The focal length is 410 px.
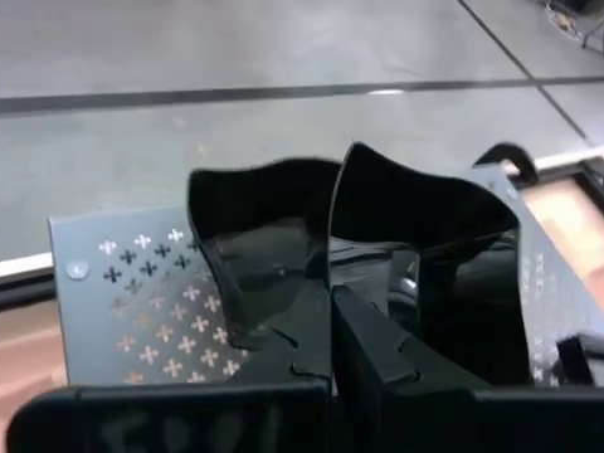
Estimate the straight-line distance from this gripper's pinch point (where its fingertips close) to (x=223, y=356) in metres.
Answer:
0.10

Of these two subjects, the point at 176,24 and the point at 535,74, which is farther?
the point at 535,74

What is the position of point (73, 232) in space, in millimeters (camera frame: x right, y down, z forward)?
(-110, 3, 193)

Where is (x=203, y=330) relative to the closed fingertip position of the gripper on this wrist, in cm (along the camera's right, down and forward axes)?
(-5.4, 2.8, 7.8)

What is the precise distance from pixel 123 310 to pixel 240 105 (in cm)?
160.2

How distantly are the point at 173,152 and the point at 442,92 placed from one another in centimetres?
149.3

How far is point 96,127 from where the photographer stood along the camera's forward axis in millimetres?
1390

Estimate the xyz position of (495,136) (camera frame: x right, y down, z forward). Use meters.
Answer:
(0.982, -0.457, 2.081)

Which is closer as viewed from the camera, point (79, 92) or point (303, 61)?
point (79, 92)

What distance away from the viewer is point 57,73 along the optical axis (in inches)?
58.48

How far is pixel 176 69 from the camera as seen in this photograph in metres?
1.70

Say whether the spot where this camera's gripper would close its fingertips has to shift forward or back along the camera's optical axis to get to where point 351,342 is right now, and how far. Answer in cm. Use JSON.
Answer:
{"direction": "back", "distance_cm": 3.1}

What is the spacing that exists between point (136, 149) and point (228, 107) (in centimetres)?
43.2

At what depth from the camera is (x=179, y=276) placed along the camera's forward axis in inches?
7.79

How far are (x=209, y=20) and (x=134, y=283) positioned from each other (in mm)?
2089

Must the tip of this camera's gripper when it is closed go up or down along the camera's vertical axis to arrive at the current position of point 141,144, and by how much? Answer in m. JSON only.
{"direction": "up", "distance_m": 0.307}

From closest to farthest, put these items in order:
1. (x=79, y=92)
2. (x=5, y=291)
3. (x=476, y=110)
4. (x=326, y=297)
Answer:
(x=326, y=297)
(x=5, y=291)
(x=79, y=92)
(x=476, y=110)

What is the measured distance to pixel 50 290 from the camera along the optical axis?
0.34m

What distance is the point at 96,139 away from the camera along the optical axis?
136.4 centimetres

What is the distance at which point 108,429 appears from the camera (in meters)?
0.04

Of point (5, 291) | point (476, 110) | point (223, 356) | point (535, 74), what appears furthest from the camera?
point (535, 74)

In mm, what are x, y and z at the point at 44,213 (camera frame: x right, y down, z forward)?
(-738, -38, 1149)

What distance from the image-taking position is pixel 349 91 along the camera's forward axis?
1.95m

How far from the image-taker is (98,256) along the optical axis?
0.19 metres

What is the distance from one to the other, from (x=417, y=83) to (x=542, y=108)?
897 millimetres

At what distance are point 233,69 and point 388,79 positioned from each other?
2.632 feet

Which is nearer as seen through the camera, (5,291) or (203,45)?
(5,291)
